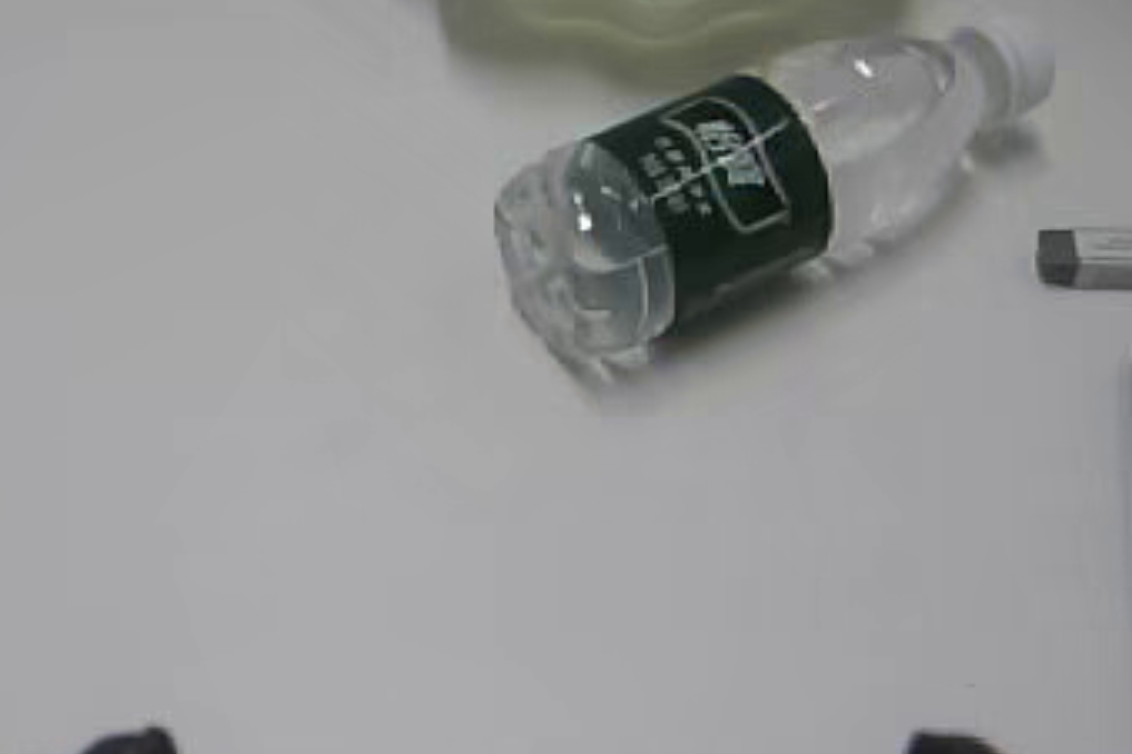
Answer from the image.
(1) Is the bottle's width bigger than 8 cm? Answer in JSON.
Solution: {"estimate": false}
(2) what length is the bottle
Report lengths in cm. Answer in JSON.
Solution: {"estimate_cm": 18}
